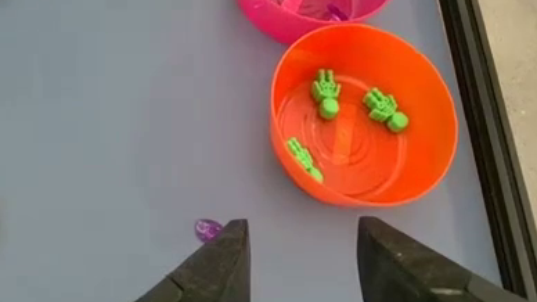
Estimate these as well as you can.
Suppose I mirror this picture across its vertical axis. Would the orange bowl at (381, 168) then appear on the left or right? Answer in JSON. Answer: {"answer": "left"}
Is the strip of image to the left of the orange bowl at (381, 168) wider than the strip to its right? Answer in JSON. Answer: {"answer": "yes"}
